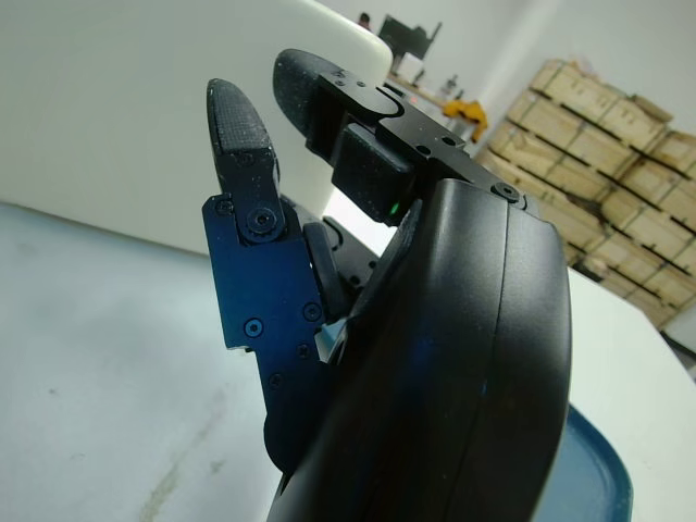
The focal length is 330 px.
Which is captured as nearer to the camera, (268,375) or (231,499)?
(268,375)

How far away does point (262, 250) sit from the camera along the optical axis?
0.07m

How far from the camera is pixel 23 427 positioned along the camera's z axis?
0.553ft

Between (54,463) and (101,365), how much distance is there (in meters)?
0.06

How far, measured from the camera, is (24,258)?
0.24 metres

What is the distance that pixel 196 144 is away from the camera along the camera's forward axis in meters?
0.25

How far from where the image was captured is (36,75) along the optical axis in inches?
8.06

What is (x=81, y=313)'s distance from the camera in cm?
22.6

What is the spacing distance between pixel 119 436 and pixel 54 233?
0.18 m

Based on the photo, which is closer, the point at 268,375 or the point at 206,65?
the point at 268,375

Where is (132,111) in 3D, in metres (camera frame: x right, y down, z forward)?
(-0.142, -0.100, 0.227)

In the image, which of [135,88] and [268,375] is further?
[135,88]

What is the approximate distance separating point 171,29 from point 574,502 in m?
0.47

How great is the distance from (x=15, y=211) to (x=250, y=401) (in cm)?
24.8

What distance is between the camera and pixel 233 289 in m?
0.07

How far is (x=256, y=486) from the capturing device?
0.20 meters

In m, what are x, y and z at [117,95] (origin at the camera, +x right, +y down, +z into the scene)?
(-0.147, -0.108, 0.219)

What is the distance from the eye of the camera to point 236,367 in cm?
24.6

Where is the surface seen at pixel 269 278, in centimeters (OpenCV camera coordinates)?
(-1.5, 0.5, 7.4)

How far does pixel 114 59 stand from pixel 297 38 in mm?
118
